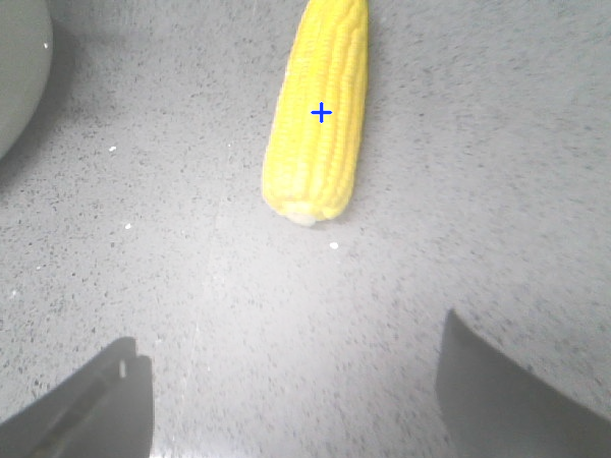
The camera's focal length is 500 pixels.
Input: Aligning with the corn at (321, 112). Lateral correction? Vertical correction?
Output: Right: 1.7 cm / up: 3.6 cm.
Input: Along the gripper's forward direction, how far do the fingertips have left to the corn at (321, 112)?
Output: Approximately 18.2 cm.
